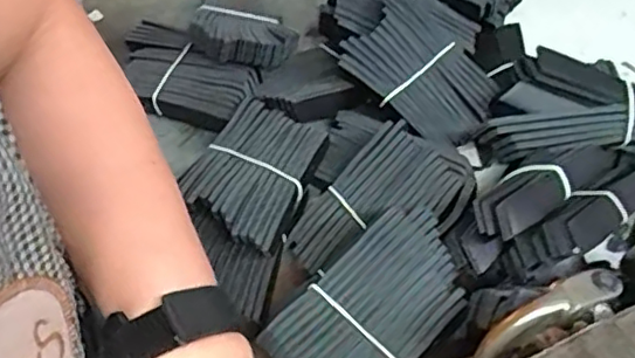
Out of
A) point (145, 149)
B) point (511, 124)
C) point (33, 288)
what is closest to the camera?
point (33, 288)

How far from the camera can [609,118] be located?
0.46 meters

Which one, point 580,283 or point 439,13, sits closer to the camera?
point 580,283

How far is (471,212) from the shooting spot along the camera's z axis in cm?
41.1

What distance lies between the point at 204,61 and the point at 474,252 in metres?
0.24

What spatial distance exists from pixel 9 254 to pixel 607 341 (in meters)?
0.22

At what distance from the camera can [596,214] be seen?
1.305ft

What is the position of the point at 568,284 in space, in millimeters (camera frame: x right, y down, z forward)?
(103, 44, 289)

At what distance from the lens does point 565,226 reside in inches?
15.04

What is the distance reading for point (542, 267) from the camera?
1.270 ft

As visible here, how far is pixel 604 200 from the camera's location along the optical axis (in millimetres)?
400

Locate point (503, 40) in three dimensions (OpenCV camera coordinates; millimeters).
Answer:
(143, -108, 537)

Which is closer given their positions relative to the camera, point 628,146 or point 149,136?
point 149,136

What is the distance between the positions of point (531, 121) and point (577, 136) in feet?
0.10

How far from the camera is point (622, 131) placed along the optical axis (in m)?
0.45

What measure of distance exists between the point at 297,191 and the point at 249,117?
76 millimetres

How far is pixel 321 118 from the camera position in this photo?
506mm

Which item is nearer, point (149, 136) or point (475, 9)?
point (149, 136)

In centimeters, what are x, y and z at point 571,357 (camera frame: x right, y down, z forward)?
(9.6, 6.8, 26.8)

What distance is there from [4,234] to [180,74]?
29.9 centimetres

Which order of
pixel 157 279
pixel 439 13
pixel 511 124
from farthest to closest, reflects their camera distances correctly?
pixel 439 13
pixel 511 124
pixel 157 279

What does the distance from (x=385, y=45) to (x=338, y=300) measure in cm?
19.9

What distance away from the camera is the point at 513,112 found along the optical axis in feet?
1.57
